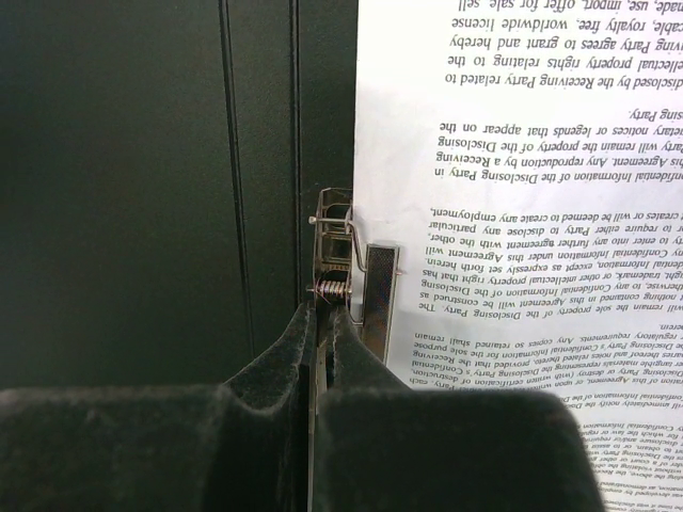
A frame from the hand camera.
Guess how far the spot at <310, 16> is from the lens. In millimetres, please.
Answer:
The spot at <310, 16> appears at a camera distance of 141 mm.
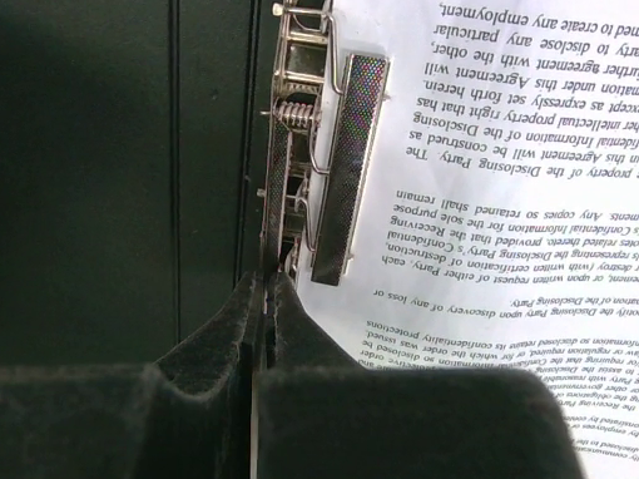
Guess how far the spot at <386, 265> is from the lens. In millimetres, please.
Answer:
The spot at <386, 265> appears at a camera distance of 148 mm.
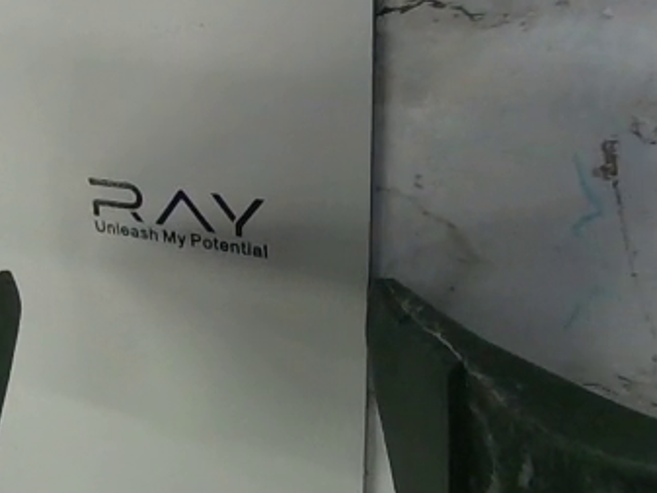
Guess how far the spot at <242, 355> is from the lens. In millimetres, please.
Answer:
The spot at <242, 355> appears at a camera distance of 175 mm.
